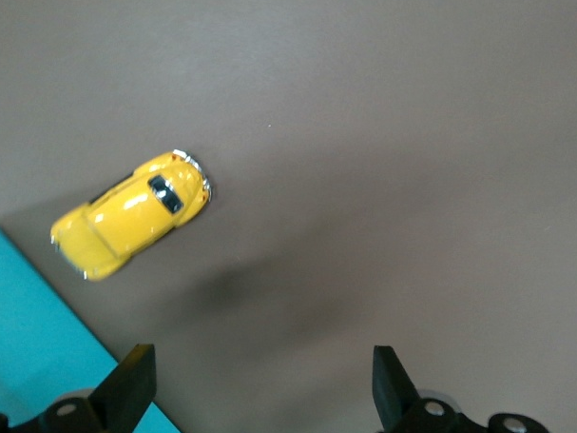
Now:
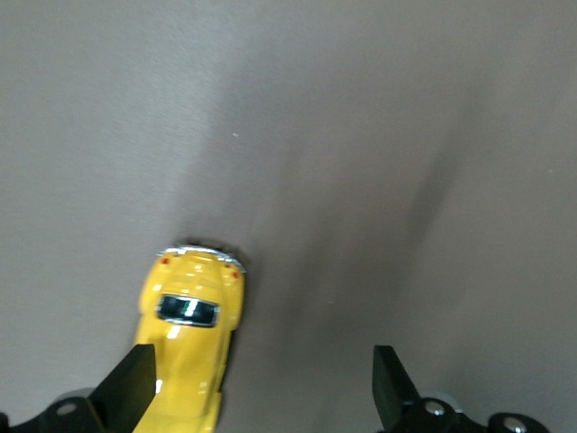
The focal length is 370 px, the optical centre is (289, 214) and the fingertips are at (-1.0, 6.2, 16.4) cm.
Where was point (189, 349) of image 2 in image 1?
[146, 215]
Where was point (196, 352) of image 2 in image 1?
[148, 220]
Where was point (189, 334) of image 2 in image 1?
[153, 206]
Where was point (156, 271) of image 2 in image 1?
[164, 158]
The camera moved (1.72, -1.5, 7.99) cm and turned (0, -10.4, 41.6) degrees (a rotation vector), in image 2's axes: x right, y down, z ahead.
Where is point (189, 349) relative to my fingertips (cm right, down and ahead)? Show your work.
Same point in image 1: (146, 215)
Lens distortion: small
With the camera's turn undone = (146, 215) rotated by (0, 10.4, -41.6) degrees = (248, 283)
Shift in y = 283 - 349 = -66 px
Pixels from centre = 283 - 214 = 69 px
Depth = (focal length * move down - pixels from centre * move ahead) / shift = (370 * (-1.5) - 69 * 7.99) / (-66) = (-555 - 551.31) / (-66) = -1106.31 / (-66) = 16.8 cm
Right of the camera = (x - centre x) * depth / focal length = (189 - 289) * 16.8 / 370 = -4.5 cm
Down from the camera = (y - centre y) * depth / focal length = (349 - 214) * 16.8 / 370 = 6.1 cm
From the fingertips = (right, down, depth) - fingertips = (-4.5, 6.1, 16.8) - (-1.0, 6.2, 16.4) = (-3.5, -0.1, 0.4) cm
Is that point where the fingertips would close? maybe
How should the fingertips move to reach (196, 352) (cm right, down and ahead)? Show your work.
Same point in image 1: (148, 220)
Lens distortion: small
With the camera's turn undone = (148, 220) rotated by (0, 10.4, -41.6) degrees = (252, 285)
Shift in y = 285 - 352 = -67 px
Pixels from centre = 285 - 214 = 71 px
Depth = (focal length * move down - pixels from centre * move ahead) / shift = (370 * (-1.5) - 71 * 7.99) / (-67) = (-555 - 567.29) / (-67) = -1122.29 / (-67) = 16.8 cm
Right of the camera = (x - centre x) * depth / focal length = (196 - 289) * 16.8 / 370 = -4.2 cm
Down from the camera = (y - centre y) * depth / focal length = (352 - 214) * 16.8 / 370 = 6.3 cm
From the fingertips = (right, down, depth) - fingertips = (-4.2, 6.3, 16.8) - (-1.0, 6.2, 16.4) = (-3.2, 0.1, 0.4) cm
Is that point where the fingertips would close? maybe
